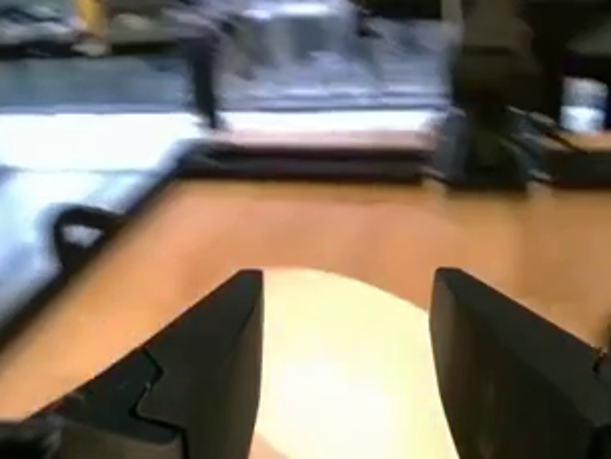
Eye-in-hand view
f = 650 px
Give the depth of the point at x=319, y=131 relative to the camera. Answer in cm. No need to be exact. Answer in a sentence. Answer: The distance from the camera to the point at x=319, y=131 is 85 cm.
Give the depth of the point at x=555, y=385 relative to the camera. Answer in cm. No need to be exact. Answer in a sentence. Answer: From where the picture was taken, the point at x=555, y=385 is about 7 cm away.
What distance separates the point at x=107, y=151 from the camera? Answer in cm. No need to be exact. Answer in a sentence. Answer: The z-distance from the camera to the point at x=107, y=151 is 325 cm.
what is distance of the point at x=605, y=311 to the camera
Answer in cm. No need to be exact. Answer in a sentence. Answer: Along the camera's viewing axis, the point at x=605, y=311 is 50 cm out.
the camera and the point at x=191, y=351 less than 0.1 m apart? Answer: yes
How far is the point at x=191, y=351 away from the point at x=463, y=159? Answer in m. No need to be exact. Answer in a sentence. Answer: A straight line from the point at x=191, y=351 to the point at x=463, y=159 would be 0.65 m long.
